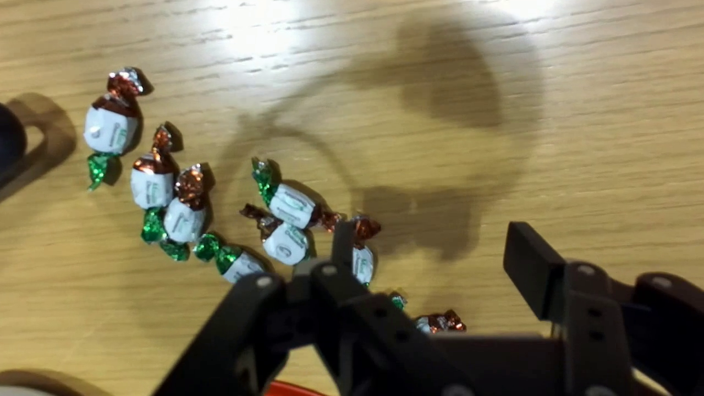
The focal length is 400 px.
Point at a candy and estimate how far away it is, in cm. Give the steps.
Location: (292, 207)
Edges: (252, 173), (325, 228)
Size in the image = √((325 − 252)² + (228 − 173)²) = 91 px
Physical size ≈ 4.8 cm
Distance = focal length × physical size / size in the image = 400 × 4.8 / 91 = 21.1 cm
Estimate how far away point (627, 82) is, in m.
0.195
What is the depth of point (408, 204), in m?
0.221
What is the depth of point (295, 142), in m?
0.211
